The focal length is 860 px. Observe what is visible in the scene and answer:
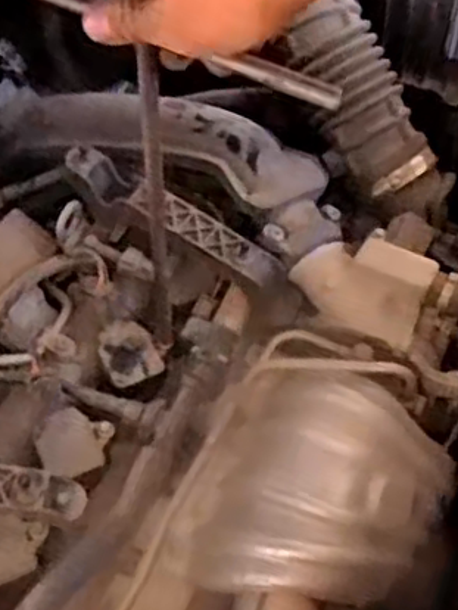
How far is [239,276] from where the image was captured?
64.1cm

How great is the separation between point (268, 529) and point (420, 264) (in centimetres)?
22.1

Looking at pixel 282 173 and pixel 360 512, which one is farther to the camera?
pixel 282 173

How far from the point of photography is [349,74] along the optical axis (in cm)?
68.1

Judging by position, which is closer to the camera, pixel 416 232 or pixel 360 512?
pixel 360 512

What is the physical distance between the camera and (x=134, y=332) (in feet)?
2.173

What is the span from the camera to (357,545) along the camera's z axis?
56.7cm

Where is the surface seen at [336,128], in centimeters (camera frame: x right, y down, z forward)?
(8.7, -14.0, 69.2)

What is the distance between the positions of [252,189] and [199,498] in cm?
23.6

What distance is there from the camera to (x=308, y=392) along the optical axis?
62.5 centimetres

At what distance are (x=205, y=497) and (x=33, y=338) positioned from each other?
179 millimetres

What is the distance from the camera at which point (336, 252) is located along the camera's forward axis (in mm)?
640

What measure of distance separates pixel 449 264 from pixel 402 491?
0.196 meters

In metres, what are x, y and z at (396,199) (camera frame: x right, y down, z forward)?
(0.137, -0.085, 0.698)

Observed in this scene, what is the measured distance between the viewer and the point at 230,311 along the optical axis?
25.40 inches

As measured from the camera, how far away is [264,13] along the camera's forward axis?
34.5 centimetres

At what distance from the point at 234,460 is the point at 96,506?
0.106 meters

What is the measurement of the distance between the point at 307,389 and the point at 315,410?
2.0 centimetres

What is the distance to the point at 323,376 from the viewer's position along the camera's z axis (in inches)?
24.60

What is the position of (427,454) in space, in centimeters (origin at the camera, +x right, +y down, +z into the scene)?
(14.6, 11.0, 62.3)
